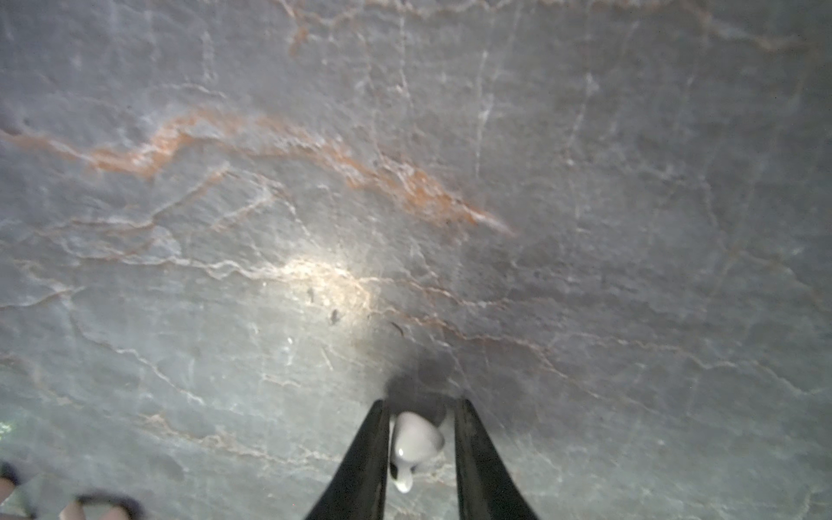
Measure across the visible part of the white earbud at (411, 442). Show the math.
Real size ≈ 1.9 cm
Opposite edges: (391, 469), (428, 421)
Size in pixels = sqrt((428 - 391)^2 + (469 - 421)^2) = 61 px
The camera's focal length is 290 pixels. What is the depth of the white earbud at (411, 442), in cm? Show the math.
Distance = focal length * real size / size in pixels = 290 * 1.9 / 61 = 9.0 cm
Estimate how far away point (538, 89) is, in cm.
6.9
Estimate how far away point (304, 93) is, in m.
0.07
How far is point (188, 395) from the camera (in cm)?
10.6
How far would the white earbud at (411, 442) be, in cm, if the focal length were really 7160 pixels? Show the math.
Distance = focal length * real size / size in pixels = 7160 * 1.9 / 61 = 223.0 cm
